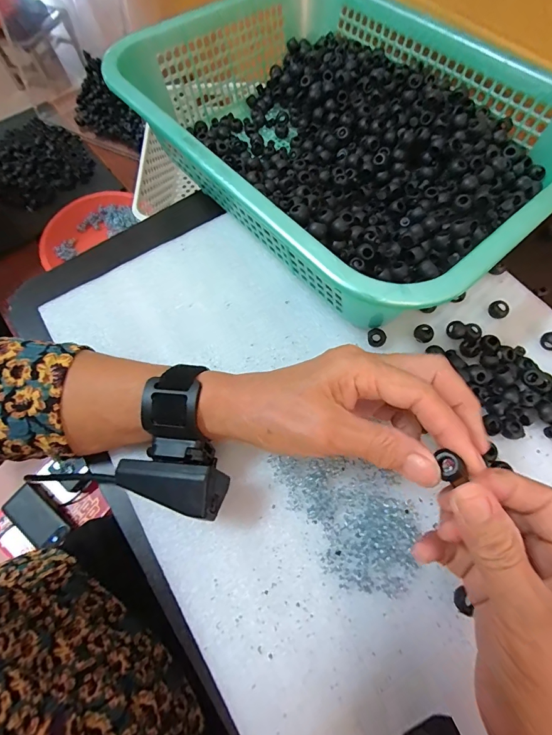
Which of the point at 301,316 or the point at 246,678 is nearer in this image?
the point at 246,678

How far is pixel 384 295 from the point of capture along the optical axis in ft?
0.71

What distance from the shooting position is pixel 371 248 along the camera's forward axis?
292 mm

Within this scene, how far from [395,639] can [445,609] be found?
0.04 metres

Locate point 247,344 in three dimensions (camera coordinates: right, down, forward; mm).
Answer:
(-25, -22, 319)

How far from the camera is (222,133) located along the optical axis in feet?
1.33

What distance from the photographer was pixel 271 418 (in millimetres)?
213

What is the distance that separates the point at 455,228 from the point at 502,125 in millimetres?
146

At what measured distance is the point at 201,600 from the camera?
258mm

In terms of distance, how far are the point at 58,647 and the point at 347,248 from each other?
0.37 m

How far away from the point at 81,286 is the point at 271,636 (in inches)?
12.52

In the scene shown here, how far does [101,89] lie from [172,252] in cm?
70.9

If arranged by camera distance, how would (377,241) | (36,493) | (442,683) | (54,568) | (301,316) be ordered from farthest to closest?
(36,493) > (54,568) > (301,316) > (377,241) > (442,683)

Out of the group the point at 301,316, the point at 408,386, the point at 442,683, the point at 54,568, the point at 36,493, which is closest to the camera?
the point at 408,386

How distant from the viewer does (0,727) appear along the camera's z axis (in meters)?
0.22

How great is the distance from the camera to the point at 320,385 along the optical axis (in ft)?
0.68

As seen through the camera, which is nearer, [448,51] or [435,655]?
[435,655]

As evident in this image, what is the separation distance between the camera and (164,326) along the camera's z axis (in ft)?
1.08

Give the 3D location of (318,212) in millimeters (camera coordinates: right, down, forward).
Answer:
(35, -129, 292)

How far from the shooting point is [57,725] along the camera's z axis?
0.25m

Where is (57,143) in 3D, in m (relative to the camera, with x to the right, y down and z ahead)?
(-0.441, -0.457, 0.717)

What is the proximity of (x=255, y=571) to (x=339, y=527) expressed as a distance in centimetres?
6.2

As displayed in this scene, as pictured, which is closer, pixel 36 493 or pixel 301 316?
pixel 301 316
